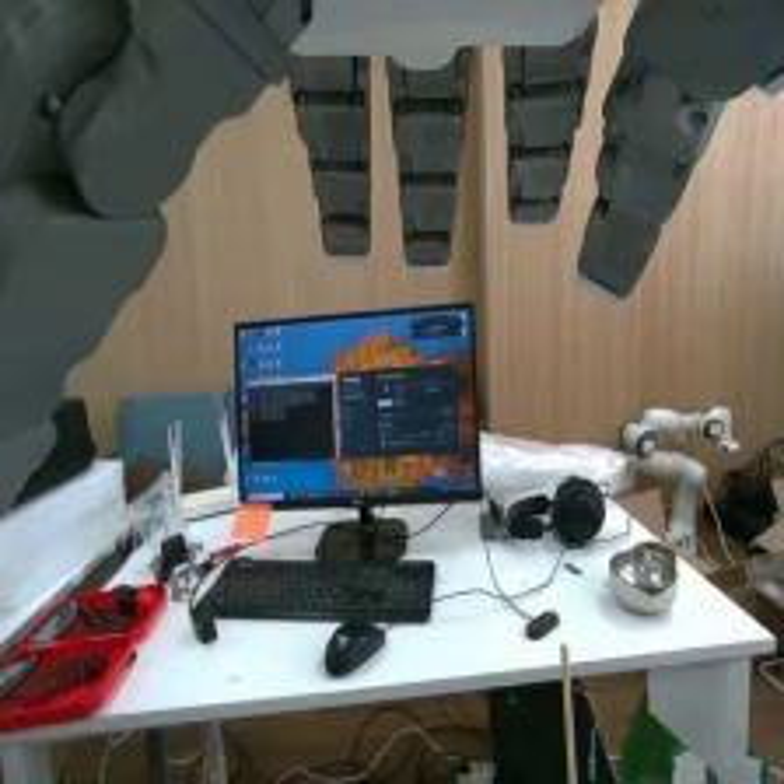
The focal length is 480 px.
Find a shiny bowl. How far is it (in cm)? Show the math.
Location: (642, 579)
Endpoints: (644, 544), (644, 614)
Size in pixels = 614 - 544 = 70 px
Physical size ≈ 11.8 cm
Depth = focal length * physical size / size in pixels = 480 * 11.8 / 70 = 80.9 cm
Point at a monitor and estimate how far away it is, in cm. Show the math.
Location: (362, 411)
Endpoints: (240, 419), (475, 410)
Size in pixels = sqrt((475 - 240)^2 + (419 - 410)^2) = 235 px
Physical size ≈ 52.3 cm
Depth = focal length * physical size / size in pixels = 480 * 52.3 / 235 = 106.8 cm
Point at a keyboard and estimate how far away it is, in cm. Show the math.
Location: (376, 593)
Endpoints: (211, 588), (432, 592)
Size in pixels = sqrt((432 - 211)^2 + (592 - 588)^2) = 221 px
Physical size ≈ 43.2 cm
Depth = focal length * physical size / size in pixels = 480 * 43.2 / 221 = 93.8 cm
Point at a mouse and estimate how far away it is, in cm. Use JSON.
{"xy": [351, 642], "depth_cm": 73.8}
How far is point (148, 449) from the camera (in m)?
2.492
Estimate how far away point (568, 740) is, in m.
0.331
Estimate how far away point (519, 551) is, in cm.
101.2
